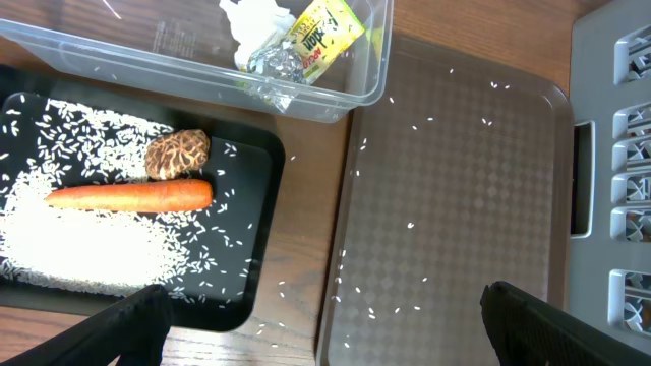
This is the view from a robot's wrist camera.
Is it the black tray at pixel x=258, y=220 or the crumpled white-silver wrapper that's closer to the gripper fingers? the black tray
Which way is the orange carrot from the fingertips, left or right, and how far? left by 0.174 m
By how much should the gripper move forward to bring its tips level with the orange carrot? about 0.188 m
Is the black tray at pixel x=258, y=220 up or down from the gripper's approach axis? down
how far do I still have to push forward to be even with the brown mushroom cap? about 0.214 m
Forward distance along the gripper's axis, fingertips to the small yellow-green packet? about 0.297 m
